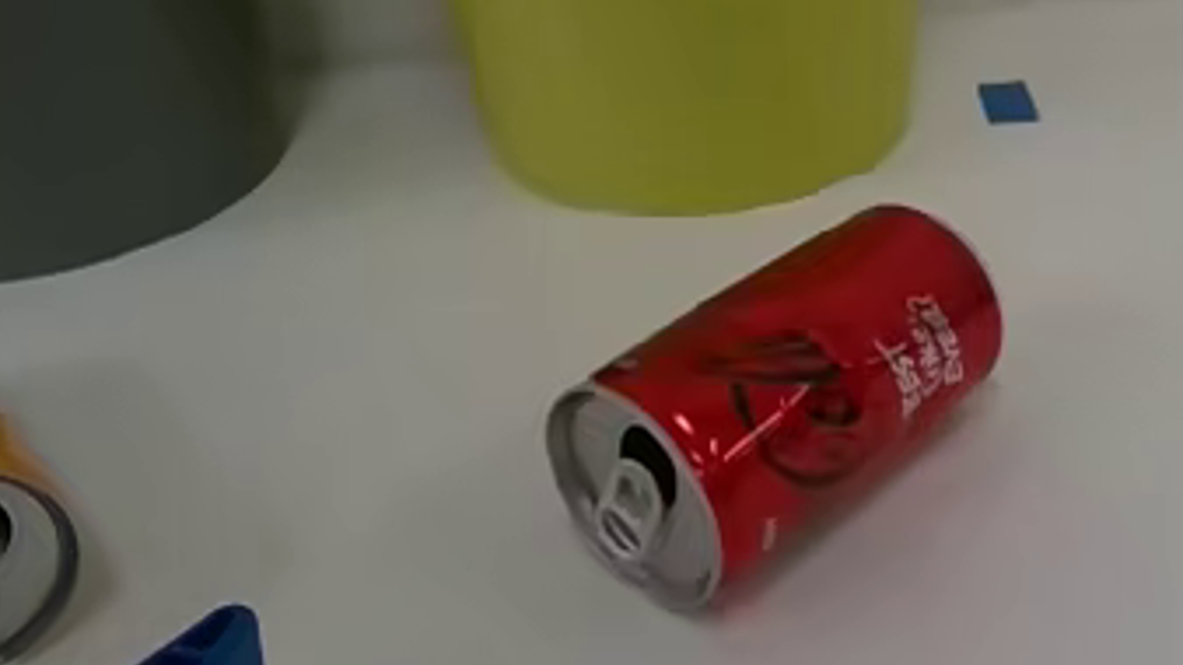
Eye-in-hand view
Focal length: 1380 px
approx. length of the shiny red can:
11.2 centimetres
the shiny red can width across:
5.4 centimetres
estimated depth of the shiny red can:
27.4 centimetres
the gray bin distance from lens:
43.3 centimetres
